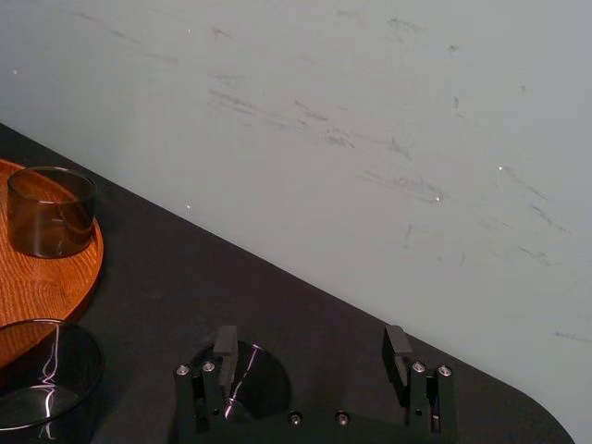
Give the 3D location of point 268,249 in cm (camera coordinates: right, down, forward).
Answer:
(-3.6, 2.7, 45.2)

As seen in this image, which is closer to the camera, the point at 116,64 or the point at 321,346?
the point at 321,346

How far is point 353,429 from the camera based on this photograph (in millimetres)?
120

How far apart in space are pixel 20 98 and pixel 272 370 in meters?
0.519

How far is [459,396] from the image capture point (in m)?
0.361

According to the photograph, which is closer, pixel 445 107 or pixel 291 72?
pixel 445 107

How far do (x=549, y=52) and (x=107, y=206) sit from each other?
472mm

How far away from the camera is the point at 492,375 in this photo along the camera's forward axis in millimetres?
418

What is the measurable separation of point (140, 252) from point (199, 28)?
0.813 feet

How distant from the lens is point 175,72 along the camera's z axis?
0.415 metres

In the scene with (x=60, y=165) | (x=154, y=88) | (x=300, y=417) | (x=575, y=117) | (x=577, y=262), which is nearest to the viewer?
(x=300, y=417)

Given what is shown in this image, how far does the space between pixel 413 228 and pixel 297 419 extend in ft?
0.992

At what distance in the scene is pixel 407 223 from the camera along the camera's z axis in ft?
1.285

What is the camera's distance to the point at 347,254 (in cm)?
42.4

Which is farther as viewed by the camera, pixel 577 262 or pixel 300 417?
pixel 577 262

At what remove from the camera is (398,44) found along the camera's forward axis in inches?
13.38

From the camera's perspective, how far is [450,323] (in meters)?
0.413

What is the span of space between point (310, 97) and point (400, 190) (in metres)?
0.135

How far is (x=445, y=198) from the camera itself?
1.220ft

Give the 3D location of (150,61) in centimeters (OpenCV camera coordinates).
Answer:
(-17.1, -19.3, 42.0)

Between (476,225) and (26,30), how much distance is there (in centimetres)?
58.7

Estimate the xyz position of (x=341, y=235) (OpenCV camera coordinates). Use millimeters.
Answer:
(50, 9, 418)

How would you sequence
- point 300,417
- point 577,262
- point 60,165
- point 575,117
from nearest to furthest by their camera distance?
point 300,417, point 575,117, point 577,262, point 60,165
